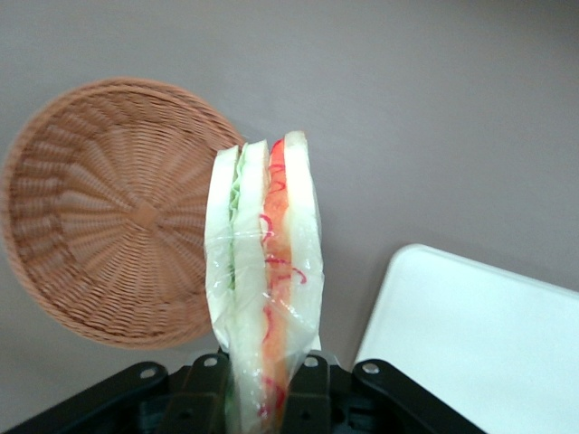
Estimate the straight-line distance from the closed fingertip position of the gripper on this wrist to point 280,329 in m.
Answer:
0.039

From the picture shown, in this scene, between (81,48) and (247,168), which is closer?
(247,168)

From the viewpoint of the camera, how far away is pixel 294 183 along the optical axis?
0.548ft

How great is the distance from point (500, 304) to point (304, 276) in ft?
1.333

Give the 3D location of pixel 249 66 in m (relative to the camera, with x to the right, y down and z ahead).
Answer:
(-0.050, -0.182, 0.409)

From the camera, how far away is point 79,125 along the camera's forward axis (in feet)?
1.267

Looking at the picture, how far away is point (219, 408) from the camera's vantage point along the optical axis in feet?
0.315

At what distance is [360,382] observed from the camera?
108 mm

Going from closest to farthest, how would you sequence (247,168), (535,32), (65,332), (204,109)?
(247,168)
(204,109)
(535,32)
(65,332)

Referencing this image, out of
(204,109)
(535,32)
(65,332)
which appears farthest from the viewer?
(65,332)

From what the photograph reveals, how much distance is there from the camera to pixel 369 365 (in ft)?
0.370

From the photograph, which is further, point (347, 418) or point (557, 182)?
point (557, 182)

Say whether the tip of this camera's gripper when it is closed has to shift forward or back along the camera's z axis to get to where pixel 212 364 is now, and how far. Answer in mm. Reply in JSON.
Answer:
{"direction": "back", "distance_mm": 46}

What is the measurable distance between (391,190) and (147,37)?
0.340 metres

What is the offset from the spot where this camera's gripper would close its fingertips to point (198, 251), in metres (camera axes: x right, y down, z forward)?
(-0.100, -0.016, 0.257)

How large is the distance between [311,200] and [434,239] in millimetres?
321

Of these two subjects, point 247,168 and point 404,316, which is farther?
point 404,316

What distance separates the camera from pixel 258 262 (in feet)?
0.470

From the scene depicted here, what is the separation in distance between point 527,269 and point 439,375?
17.5cm

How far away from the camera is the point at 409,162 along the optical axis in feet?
1.389

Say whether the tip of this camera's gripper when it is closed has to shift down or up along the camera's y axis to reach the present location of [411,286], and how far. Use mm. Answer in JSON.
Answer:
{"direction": "down", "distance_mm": 28}

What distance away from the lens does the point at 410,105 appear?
16.36 inches

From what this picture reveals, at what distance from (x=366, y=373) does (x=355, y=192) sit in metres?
0.334

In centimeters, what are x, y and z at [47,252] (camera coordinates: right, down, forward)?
(-28.6, 3.6, 40.7)

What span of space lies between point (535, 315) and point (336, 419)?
0.454 meters

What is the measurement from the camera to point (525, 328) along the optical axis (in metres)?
0.446

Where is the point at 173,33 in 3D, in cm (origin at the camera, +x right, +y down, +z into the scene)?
(-13.8, -22.0, 40.5)
